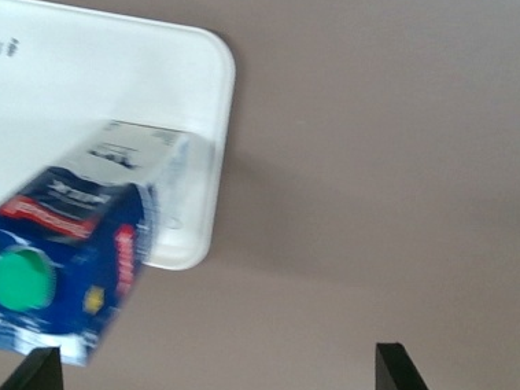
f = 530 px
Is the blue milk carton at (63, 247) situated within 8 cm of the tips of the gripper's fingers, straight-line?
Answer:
nope
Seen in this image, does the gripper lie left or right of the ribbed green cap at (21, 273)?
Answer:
right
